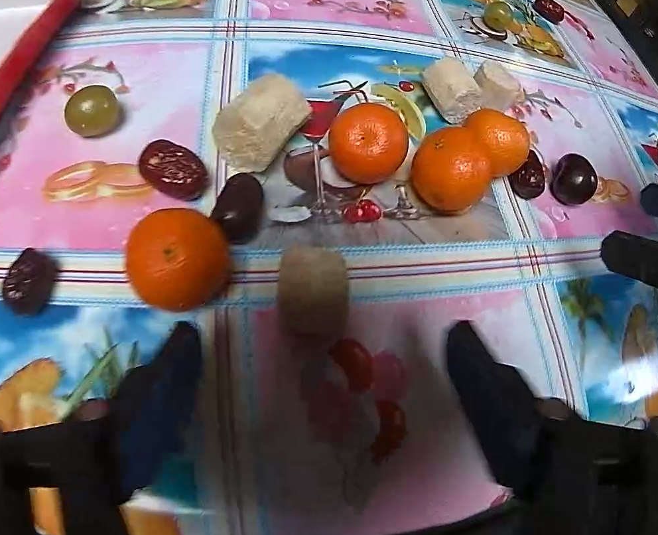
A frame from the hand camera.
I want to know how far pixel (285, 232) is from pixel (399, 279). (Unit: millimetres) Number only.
50
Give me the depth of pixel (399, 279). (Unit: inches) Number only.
6.6
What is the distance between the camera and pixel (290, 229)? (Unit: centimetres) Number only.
16.5
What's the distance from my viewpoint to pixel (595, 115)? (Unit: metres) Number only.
0.251
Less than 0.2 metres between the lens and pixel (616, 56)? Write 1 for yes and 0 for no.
0
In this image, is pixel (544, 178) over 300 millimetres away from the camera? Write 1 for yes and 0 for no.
0
